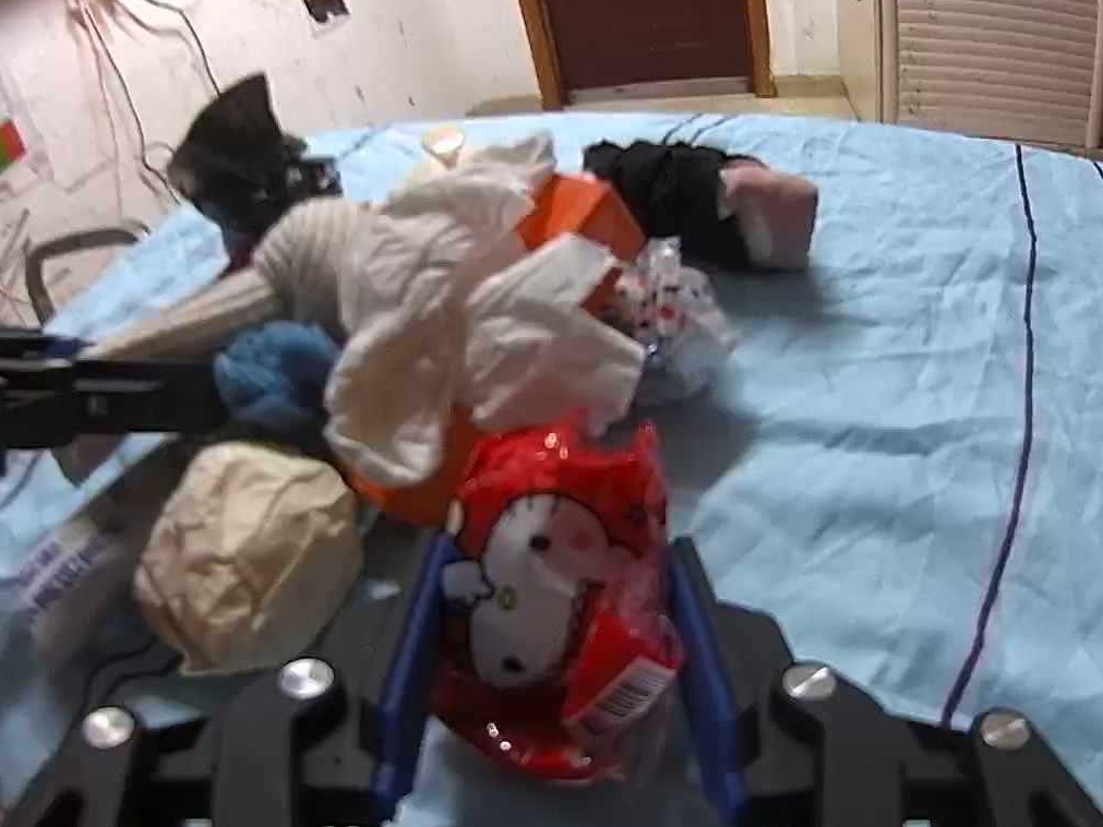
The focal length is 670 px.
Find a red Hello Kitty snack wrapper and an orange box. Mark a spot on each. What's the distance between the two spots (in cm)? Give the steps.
Red Hello Kitty snack wrapper: pixel (558, 636), depth ≈ 10.2 cm
Orange box: pixel (571, 203), depth ≈ 15.5 cm
Difference across the image ≈ 8.4 cm
Depth difference = 15.5 - 10.2 = 5.3 cm
Total distance = √(difference across the image² + depth difference²) = √(8.4² + 5.3²) = 9.9 cm
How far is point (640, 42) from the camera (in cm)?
229.7
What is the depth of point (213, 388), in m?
0.159
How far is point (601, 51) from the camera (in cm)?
235.8
